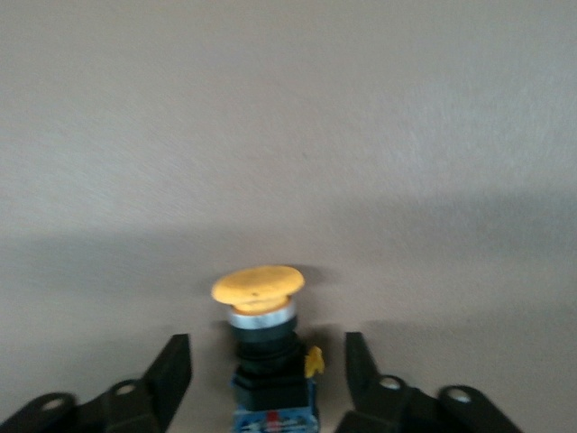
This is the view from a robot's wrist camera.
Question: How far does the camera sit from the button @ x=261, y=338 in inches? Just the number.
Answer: 5.9

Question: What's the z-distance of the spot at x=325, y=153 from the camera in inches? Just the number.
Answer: 6.5

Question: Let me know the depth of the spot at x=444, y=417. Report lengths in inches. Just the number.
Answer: 3.9

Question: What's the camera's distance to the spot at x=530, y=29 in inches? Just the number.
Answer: 6.2

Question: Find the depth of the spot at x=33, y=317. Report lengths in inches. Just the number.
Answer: 7.0

